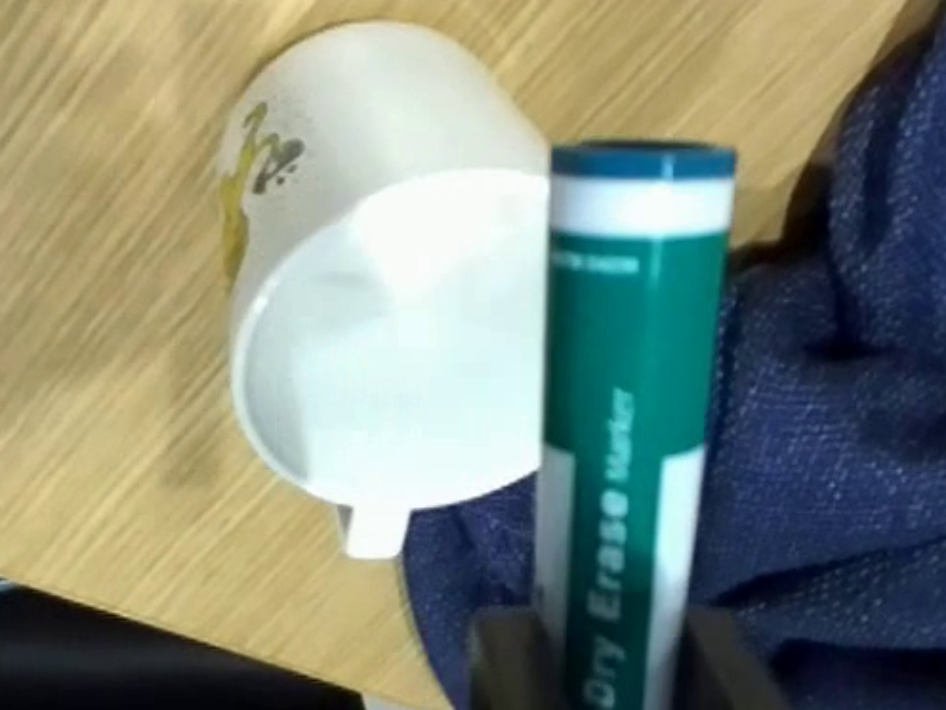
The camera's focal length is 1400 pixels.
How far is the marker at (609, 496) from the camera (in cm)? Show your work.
Physical size ~ 1.8 cm
Edge pixels: (536, 489), (699, 506)
Apparent size = sqrt((699 - 536)**2 + (506 - 489)**2) = 164 px
Distance from the camera = focal length * physical size / apparent size = 1400 * 1.8 / 164 = 15.4 cm
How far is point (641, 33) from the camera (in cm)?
35.0
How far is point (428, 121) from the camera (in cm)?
28.4
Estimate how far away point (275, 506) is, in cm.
44.5
